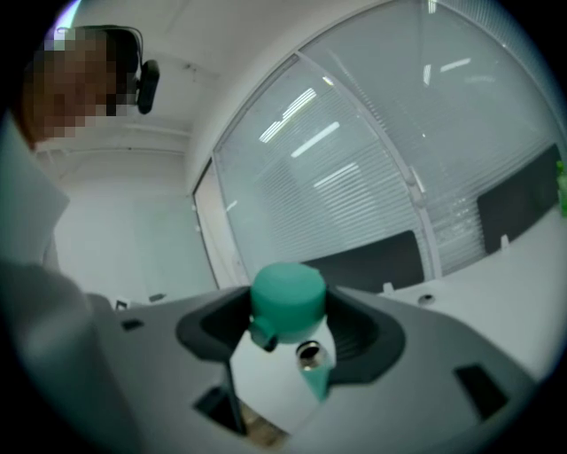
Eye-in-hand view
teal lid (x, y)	column 288, row 297
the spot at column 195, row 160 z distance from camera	1658 millimeters
